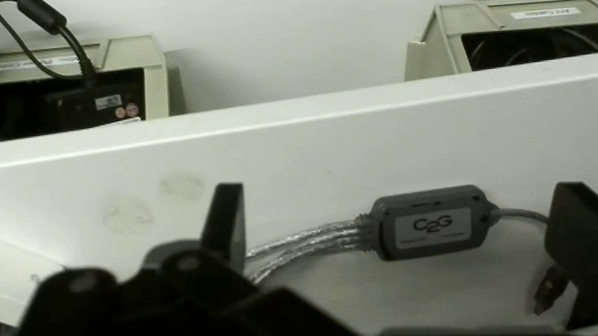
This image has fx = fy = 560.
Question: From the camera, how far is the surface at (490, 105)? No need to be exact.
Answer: Measured from the camera, the surface at (490, 105) is 23 cm away.

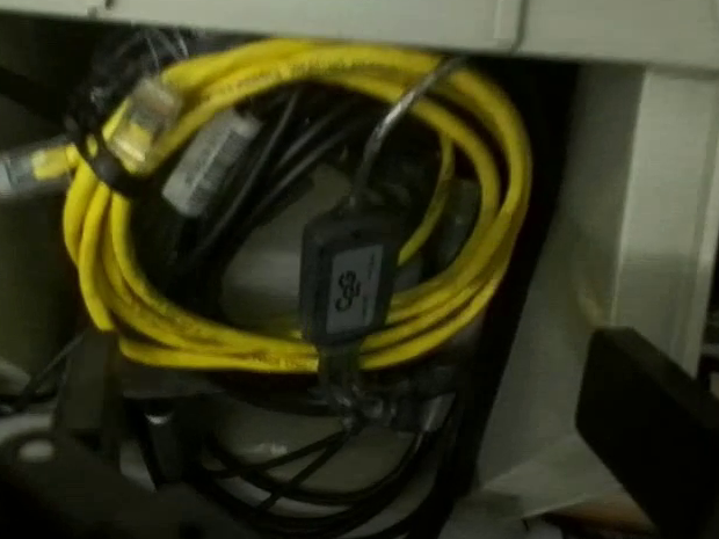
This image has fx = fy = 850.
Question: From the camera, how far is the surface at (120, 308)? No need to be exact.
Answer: Measured from the camera, the surface at (120, 308) is 26 cm away.

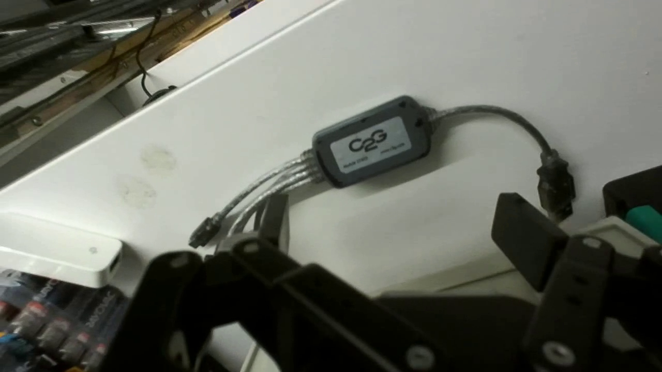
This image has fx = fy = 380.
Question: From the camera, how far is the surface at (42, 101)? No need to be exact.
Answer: Measured from the camera, the surface at (42, 101) is 40 cm away.

